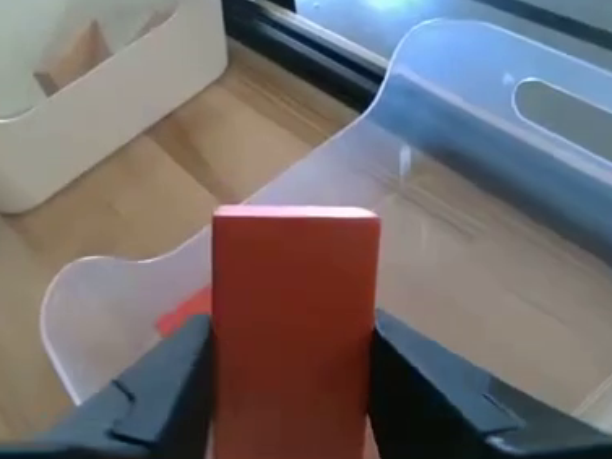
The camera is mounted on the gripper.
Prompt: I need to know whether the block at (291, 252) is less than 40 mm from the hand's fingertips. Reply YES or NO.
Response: YES

